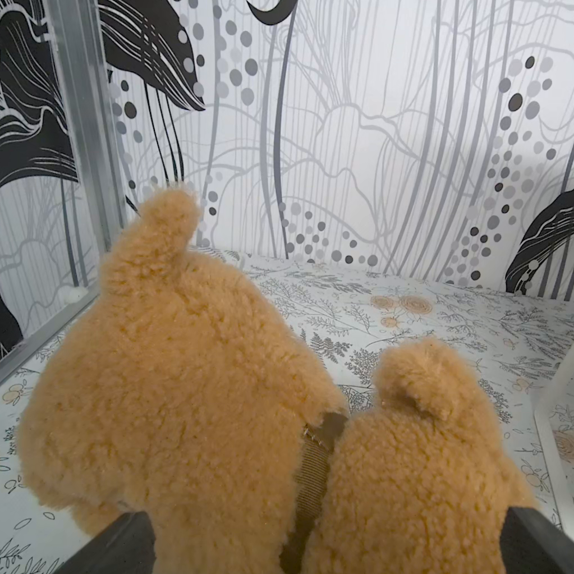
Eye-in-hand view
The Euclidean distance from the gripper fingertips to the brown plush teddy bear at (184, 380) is seventy-nine millimetres.
